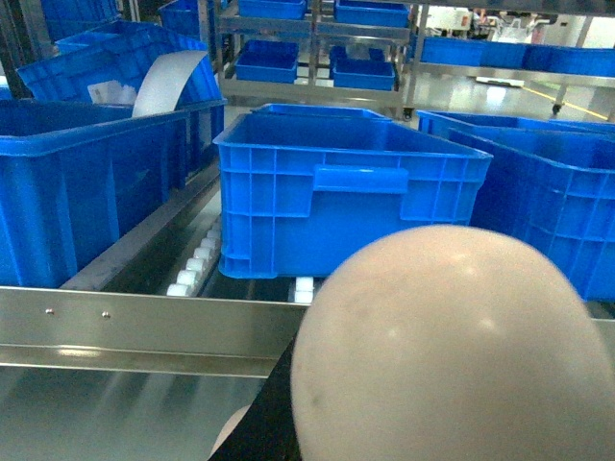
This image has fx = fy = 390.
Q: Depth of point column 193, row 278 from the viewer?
A: About 19.3 inches
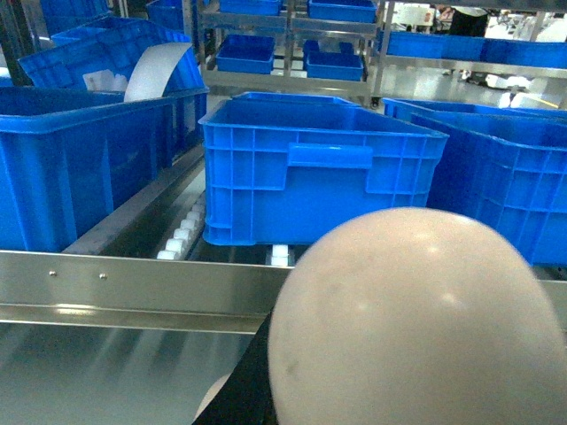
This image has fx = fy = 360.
Q: Depth of point column 350, row 210 from the viewer?
A: About 19.4 inches
